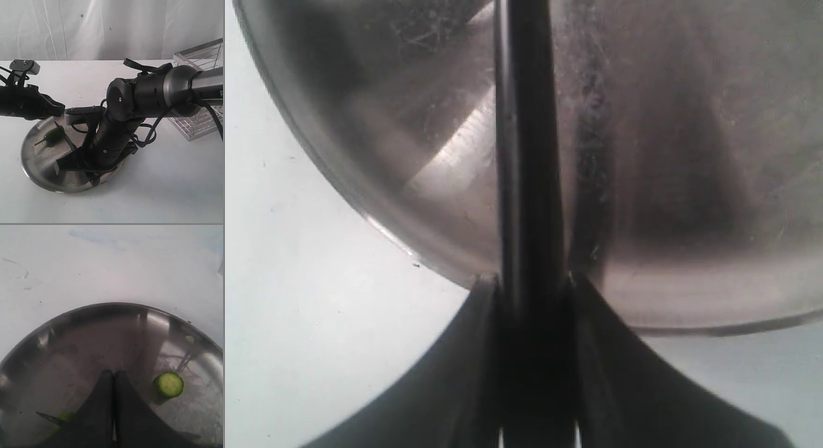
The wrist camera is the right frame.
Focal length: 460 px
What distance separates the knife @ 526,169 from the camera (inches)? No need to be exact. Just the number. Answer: 4
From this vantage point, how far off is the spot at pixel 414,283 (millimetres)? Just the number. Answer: 180
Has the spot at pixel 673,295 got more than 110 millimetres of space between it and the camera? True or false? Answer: True
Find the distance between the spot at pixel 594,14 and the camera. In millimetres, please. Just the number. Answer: 138
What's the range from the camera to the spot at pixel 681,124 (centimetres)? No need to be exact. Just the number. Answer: 14
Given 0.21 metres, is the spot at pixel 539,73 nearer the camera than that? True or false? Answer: True
